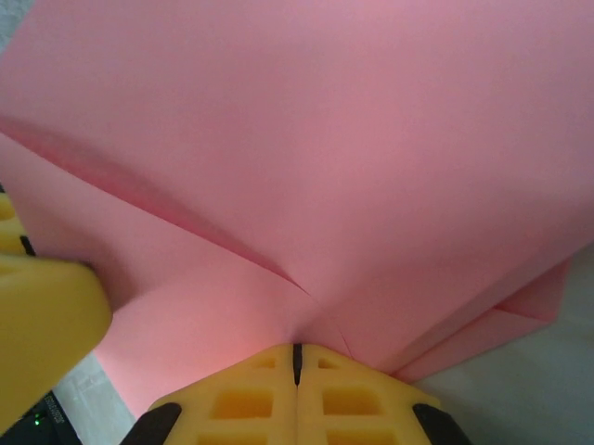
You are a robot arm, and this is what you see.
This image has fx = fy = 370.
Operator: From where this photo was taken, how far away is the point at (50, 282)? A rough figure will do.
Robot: About 6 centimetres
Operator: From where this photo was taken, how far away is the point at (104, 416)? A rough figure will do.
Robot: About 24 centimetres
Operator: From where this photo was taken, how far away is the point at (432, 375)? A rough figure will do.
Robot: About 7 centimetres
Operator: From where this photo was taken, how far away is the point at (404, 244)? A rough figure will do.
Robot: About 7 centimetres
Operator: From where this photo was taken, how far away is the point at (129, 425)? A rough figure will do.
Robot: About 21 centimetres
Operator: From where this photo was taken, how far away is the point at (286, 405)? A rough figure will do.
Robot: About 6 centimetres
